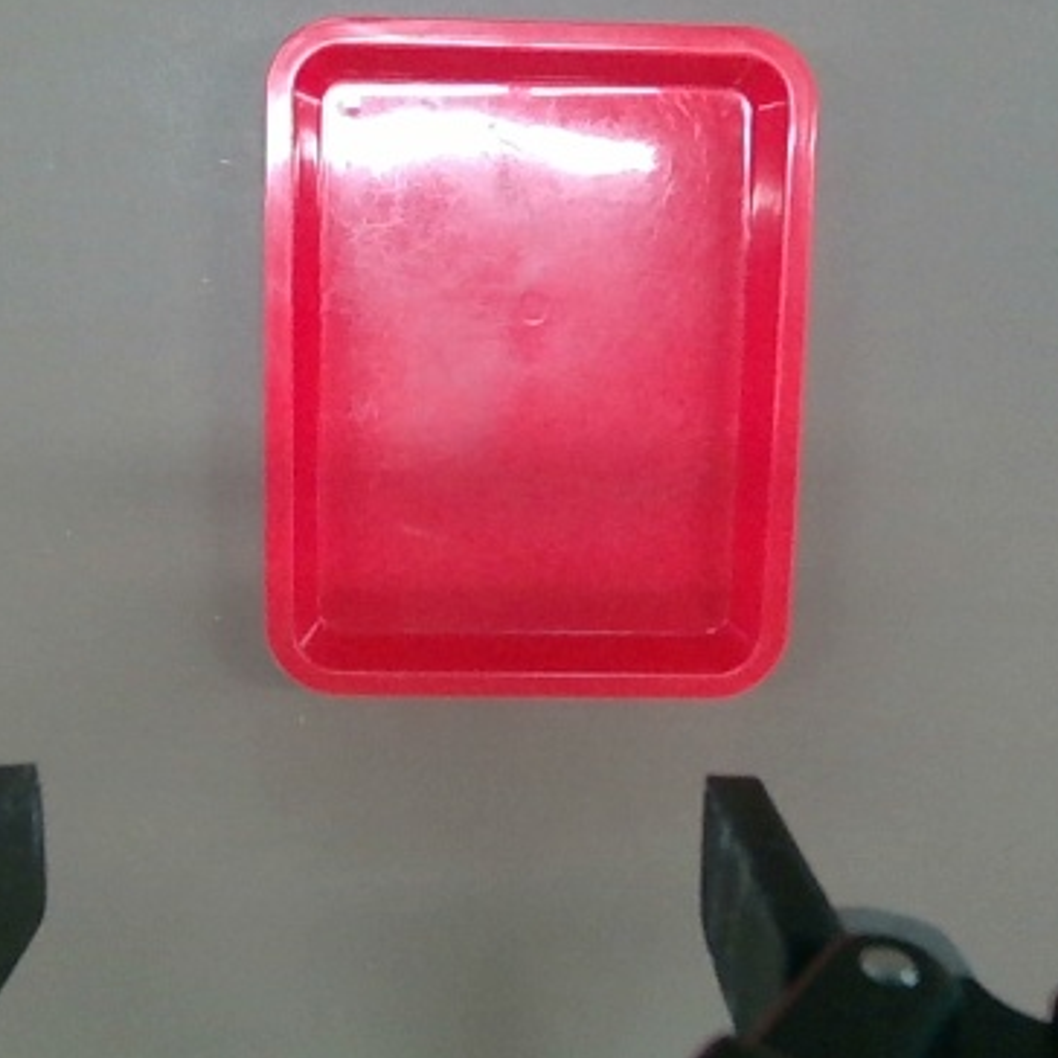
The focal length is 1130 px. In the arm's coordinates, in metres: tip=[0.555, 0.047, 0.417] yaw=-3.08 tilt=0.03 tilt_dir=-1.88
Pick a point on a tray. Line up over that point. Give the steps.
Tray: at (539, 231)
Where the gripper would land: (419, 435)
Gap right in the image ≈ 0.062 m
Gap up in the image ≈ 0.103 m
Image right, in the arm's axes = (cos(yaw), sin(yaw)) = (cos(-3.08), sin(-3.08)) = (-0.998, -0.062)
Image up, in the arm's axes = (-sin(yaw), cos(yaw)) = (0.062, -0.998)
Move = gap right × image right + gap up × image up = 0.062 × (-0.998, -0.062) + 0.103 × (0.062, -0.998) = (-0.055, -0.107) m
Goal = tip + move = (0.555, 0.047) + (-0.055, -0.107) = (0.500, -0.060) m
Distance to move = √((-0.055)² + (-0.107)²) = 0.120 m
Lined up before moving (within 0.02 m)? 0.120 ≥ 0.02, so no
